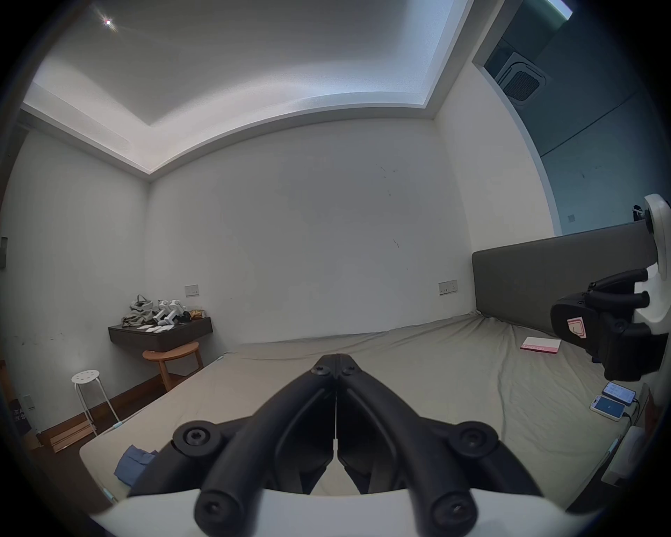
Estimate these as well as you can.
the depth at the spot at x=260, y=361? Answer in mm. 1097 mm.
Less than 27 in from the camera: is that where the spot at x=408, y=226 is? No.
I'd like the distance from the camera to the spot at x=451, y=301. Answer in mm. 1411 mm.
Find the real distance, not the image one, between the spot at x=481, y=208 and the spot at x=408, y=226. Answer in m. 0.616 m.
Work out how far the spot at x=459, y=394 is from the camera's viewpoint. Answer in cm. 52.1 cm.
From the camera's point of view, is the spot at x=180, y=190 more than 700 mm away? Yes.
